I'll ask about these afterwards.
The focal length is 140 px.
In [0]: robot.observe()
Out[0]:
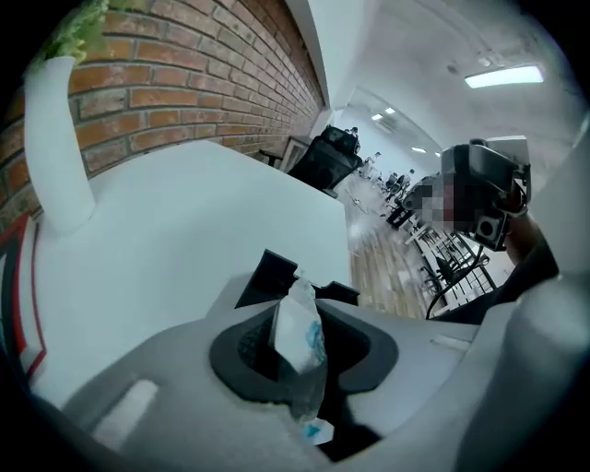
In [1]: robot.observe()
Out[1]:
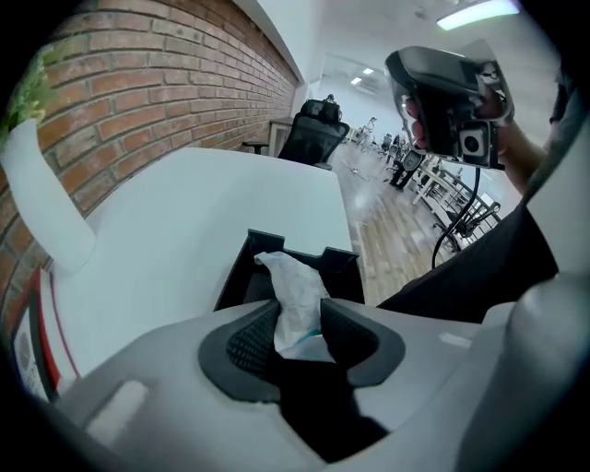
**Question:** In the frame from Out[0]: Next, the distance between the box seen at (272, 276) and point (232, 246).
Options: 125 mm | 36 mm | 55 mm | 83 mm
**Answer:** 83 mm

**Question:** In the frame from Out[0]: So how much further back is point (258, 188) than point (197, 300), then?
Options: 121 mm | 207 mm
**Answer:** 207 mm

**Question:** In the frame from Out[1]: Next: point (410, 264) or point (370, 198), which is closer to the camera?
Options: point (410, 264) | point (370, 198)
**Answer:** point (410, 264)

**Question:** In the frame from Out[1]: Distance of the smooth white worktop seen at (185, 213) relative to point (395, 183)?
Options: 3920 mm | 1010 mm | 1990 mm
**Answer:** 3920 mm

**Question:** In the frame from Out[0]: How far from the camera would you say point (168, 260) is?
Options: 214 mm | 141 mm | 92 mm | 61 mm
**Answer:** 141 mm

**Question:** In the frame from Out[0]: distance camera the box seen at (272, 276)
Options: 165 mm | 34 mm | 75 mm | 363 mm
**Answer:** 165 mm

